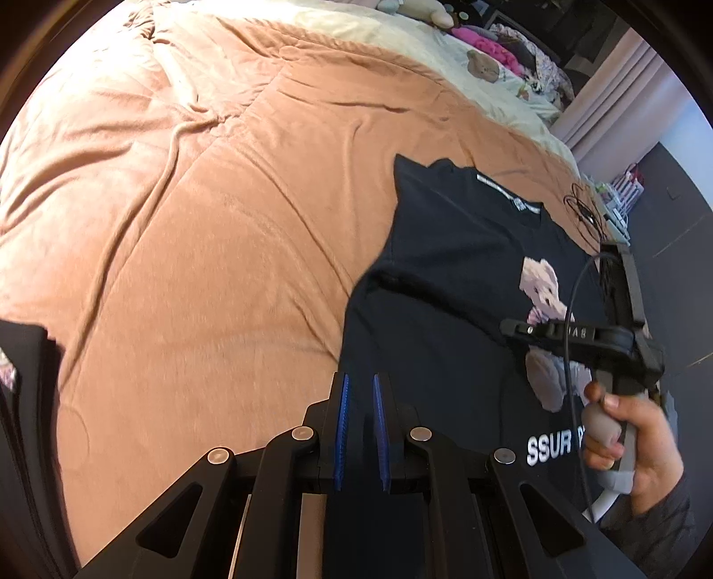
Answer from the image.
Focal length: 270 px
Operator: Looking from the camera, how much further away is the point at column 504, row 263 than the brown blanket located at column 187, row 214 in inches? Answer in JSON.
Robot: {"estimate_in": 4.2}
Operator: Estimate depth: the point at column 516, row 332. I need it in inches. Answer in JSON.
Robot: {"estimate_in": 9.7}
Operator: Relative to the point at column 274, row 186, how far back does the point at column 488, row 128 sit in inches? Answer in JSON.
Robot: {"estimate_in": 11.0}
